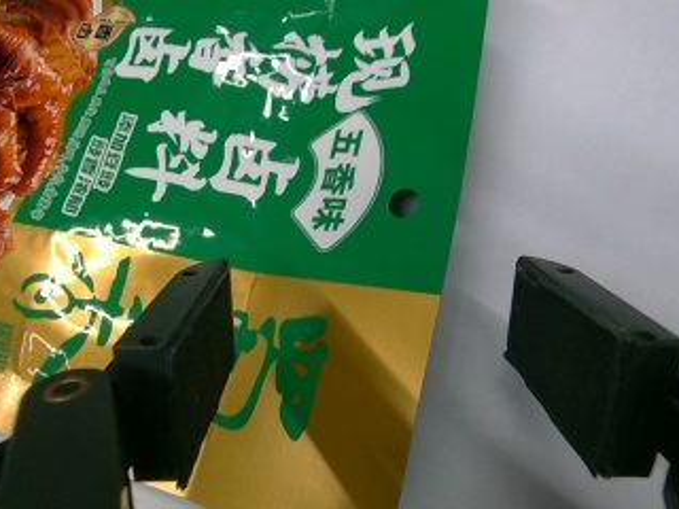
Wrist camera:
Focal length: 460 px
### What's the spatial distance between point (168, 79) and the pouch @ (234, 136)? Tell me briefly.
Straight-line distance, point (168, 79) to the pouch @ (234, 136): 0.034 m.

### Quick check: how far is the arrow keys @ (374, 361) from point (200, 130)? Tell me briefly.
I can't tell, because I don't see any arrow keys.

